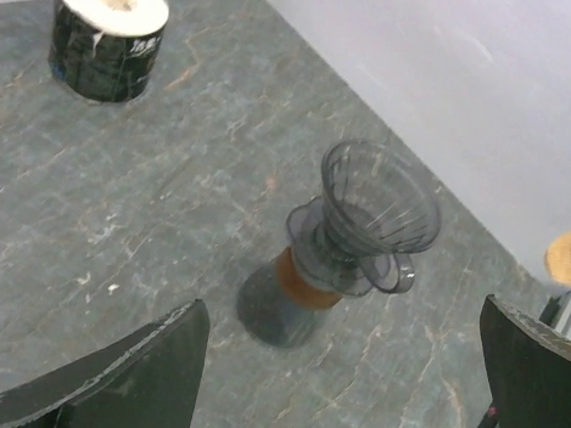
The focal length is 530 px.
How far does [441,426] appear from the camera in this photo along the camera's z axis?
534 mm

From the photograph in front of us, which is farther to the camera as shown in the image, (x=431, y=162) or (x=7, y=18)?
(x=431, y=162)

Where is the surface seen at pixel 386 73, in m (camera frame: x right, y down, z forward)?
(0.163, -0.225, 0.842)

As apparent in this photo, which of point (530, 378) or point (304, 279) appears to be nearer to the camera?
point (530, 378)

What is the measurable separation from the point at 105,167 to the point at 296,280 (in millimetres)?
244

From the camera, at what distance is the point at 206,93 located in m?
0.69

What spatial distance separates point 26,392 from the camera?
3.49 inches

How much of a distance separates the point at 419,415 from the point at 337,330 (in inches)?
4.91

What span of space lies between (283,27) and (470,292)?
50.2 centimetres

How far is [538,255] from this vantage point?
0.78 m

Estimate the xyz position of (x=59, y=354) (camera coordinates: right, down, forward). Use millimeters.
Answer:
(-178, 113, 435)

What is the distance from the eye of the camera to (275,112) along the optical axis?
0.72 metres

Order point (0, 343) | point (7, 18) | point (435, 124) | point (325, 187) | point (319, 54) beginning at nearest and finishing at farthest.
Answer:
point (325, 187), point (0, 343), point (7, 18), point (435, 124), point (319, 54)

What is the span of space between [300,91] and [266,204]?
230mm

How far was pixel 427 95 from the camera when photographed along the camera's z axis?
2.653 feet

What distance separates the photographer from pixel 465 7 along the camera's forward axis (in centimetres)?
72.4

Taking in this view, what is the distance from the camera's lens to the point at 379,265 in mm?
387

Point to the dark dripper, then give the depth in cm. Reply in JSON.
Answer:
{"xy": [376, 202], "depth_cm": 42.0}
